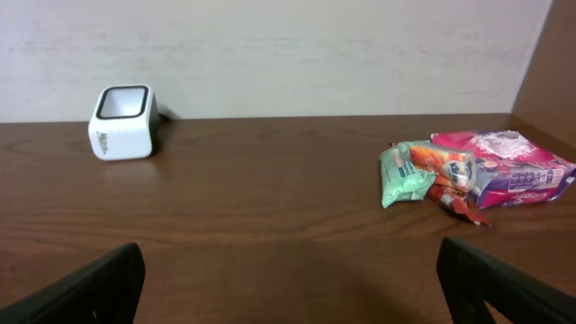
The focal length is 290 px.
Q1. Should the jaws be shifted right to match up with the scanner at (122, 122)? Answer yes or no.
A1. No

Q2. Distance, please: fingertips to the pale green packet at (404, 171). Answer in metres. Roughly is fine.
A2. The gap is 0.32 m.

Q3. How far forward, along the gripper's axis, is the scanner at (122, 122) from the tips of the jaws? Answer in metres. Roughly is fine.
A3. 0.34 m forward.

